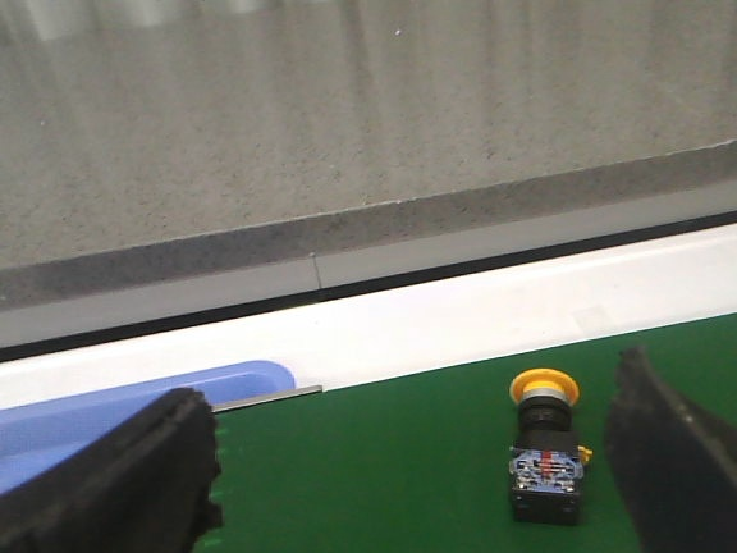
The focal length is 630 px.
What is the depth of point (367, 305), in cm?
57.6
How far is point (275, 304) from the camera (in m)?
0.585
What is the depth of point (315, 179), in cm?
57.8
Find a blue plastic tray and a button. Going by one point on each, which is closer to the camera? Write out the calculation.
Blue plastic tray: at (114, 403), depth: about 46.2 cm
Button: at (549, 447), depth: about 32.8 cm
Depths: 32.8 < 46.2
Answer: button
